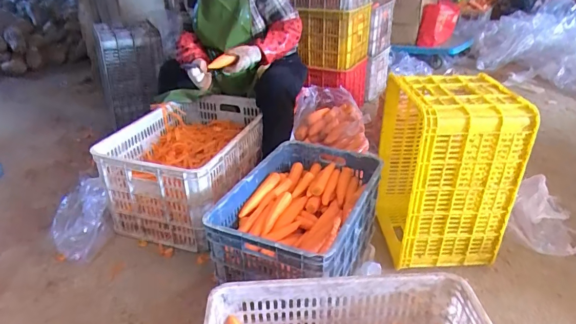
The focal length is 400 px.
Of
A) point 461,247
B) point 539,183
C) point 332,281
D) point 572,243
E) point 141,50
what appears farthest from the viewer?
point 141,50

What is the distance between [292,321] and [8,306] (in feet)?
2.845

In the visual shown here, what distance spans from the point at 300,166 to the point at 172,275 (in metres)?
0.546

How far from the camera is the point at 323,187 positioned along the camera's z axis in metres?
1.234

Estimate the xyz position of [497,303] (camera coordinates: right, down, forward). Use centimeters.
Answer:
(60.2, 40.5, 115.8)

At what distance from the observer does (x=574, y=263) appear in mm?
1311

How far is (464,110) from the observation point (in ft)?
3.340

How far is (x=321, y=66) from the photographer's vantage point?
6.670 feet

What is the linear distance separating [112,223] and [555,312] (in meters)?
1.399

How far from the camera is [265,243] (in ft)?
3.212

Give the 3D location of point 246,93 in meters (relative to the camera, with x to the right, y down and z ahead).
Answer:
(-0.183, -0.300, 1.771)

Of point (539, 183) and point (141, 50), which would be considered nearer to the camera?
point (539, 183)

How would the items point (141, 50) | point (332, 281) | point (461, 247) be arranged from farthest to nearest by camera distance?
1. point (141, 50)
2. point (461, 247)
3. point (332, 281)

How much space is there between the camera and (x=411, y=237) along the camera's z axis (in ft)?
3.887

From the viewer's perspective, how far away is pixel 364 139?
162.1 centimetres

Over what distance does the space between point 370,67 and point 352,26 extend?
18.48 inches

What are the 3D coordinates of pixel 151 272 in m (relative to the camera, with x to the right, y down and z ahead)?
(-0.436, 0.354, 1.295)

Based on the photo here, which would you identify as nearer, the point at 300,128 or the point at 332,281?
the point at 332,281

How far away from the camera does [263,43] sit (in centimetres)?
157.1

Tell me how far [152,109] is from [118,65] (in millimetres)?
590

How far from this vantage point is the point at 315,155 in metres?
1.425

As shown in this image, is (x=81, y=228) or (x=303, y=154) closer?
(x=81, y=228)

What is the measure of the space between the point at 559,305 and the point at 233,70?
1.311 meters
